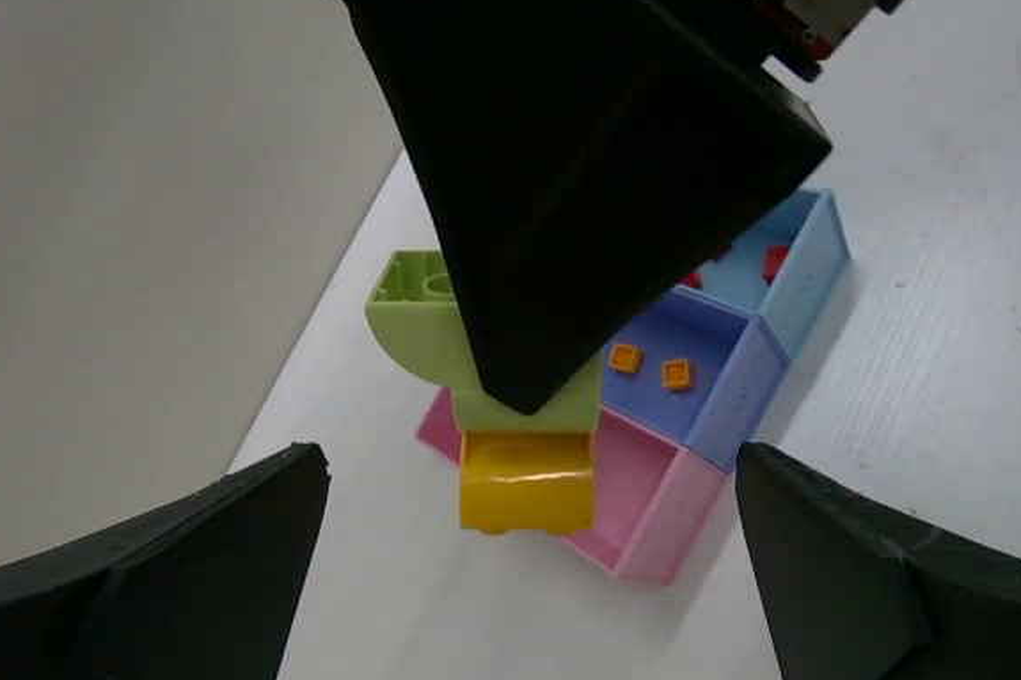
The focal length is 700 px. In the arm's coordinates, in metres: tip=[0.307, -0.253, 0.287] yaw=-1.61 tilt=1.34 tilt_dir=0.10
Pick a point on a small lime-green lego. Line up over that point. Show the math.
Small lime-green lego: pixel (414, 320)
Where the gripper would land: (555, 473)
Gap right in the image ~ -0.008 m
Gap up in the image ~ 0.022 m
Image right, in the arm's axes = (cos(yaw), sin(yaw)) = (cos(-1.61), sin(-1.61)) = (-0.039, -0.999)
Image up, in the arm's axes = (-sin(yaw), cos(yaw)) = (0.999, -0.039)
Move = gap right * image right + gap up * image up = -0.008 * (-0.039, -0.999) + 0.022 * (0.999, -0.039) = (0.022, 0.007) m
Target = tip + move = (0.307, -0.253) + (0.022, 0.007) = (0.329, -0.246) m
Length of the move = sqrt(0.022**2 + 0.007**2) = 0.023 m
Lined up to begin with (within 0.02 m)? 0.023 >= 0.02, so no
